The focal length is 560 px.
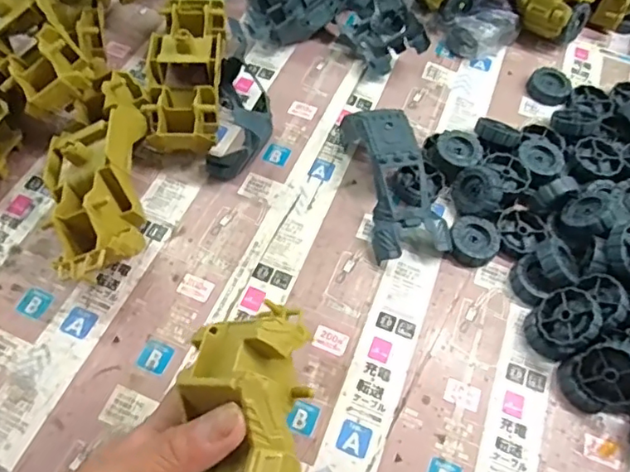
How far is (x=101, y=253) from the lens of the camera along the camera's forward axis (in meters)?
0.357

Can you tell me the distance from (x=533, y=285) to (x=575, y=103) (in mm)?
209

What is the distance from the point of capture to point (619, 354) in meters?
0.360

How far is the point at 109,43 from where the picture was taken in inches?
20.97

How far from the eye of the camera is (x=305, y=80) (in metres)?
0.515

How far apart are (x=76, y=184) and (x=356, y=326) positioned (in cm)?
21.9

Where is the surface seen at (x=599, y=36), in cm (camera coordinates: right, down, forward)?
(29.7, -20.9, 58.7)

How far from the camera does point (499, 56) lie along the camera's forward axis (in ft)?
1.819

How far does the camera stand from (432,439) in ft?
1.189

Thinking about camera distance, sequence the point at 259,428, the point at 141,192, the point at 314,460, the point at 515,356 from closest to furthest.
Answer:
1. the point at 259,428
2. the point at 314,460
3. the point at 515,356
4. the point at 141,192

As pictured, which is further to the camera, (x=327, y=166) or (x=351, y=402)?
(x=327, y=166)

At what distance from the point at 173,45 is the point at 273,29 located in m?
0.099

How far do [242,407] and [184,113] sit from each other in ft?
0.891

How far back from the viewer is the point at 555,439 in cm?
37.0

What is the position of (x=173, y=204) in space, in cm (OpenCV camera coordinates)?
(-11.0, -2.4, 43.9)

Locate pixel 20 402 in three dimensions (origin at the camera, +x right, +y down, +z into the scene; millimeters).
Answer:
(-186, 105, 354)

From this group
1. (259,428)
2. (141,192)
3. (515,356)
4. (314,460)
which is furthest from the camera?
(141,192)

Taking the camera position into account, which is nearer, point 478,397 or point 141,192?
point 478,397

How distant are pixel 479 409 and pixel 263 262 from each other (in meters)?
0.181

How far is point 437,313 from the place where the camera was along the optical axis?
408 mm

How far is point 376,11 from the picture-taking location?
54.5cm

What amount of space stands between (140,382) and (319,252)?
155 mm

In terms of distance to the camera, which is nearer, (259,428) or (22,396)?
(259,428)
